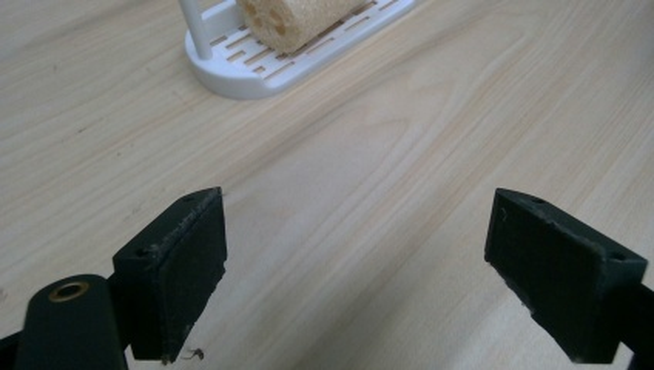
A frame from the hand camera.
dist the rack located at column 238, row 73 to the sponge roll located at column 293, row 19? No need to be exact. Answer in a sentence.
Taking depth into account, the rack located at column 238, row 73 and the sponge roll located at column 293, row 19 are 4cm apart.

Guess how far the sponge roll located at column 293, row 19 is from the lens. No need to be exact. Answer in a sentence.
The sponge roll located at column 293, row 19 lies at roughly 16cm from the camera.

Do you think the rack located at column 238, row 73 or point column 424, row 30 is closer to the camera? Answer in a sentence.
Of the rack located at column 238, row 73 and point column 424, row 30, the shallower in depth is the rack located at column 238, row 73.

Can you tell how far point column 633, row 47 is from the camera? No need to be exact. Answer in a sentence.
The depth of point column 633, row 47 is 21cm.

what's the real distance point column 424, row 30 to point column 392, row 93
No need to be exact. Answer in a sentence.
The actual distance between point column 424, row 30 and point column 392, row 93 is close to 6cm.

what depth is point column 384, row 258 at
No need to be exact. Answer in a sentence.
The picture puts point column 384, row 258 at a depth of 14cm.

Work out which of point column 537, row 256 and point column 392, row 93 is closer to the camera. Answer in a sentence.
Of point column 537, row 256 and point column 392, row 93, nearest the camera position is point column 537, row 256.

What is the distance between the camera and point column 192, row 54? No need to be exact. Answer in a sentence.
The camera depth at point column 192, row 54 is 17cm.

